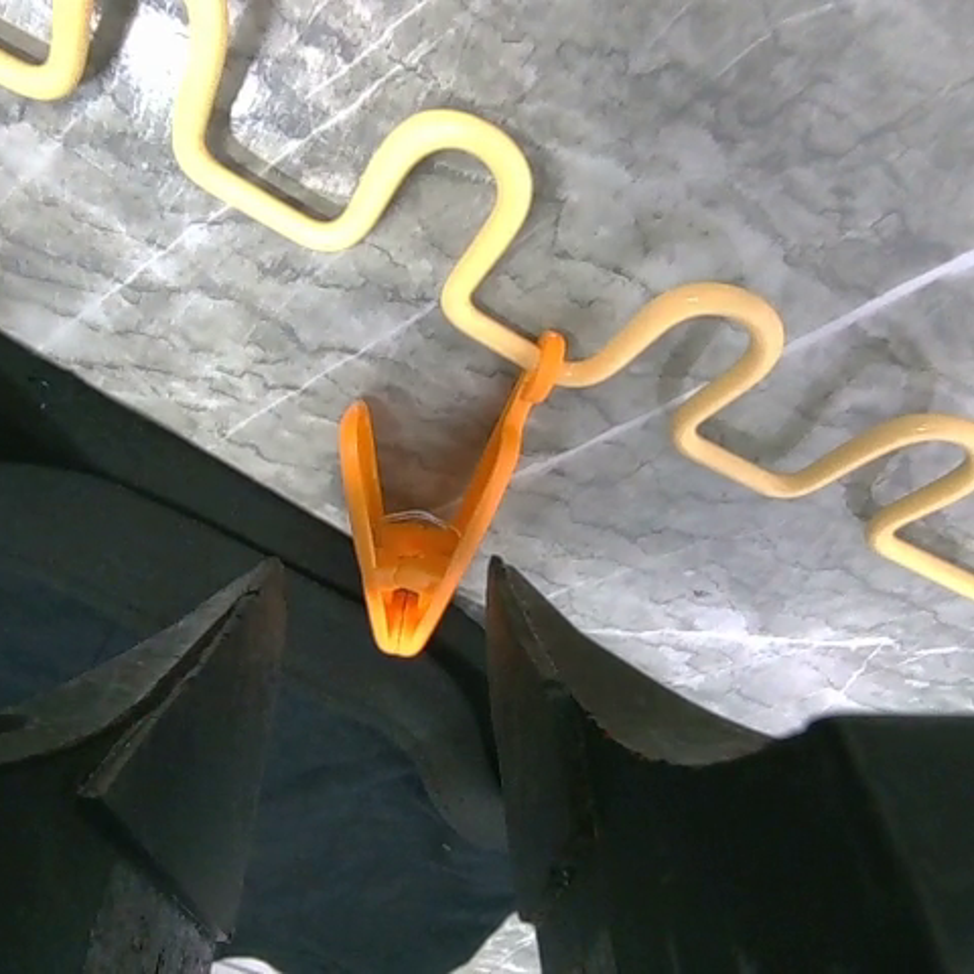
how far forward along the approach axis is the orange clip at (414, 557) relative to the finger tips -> 0.009 meters
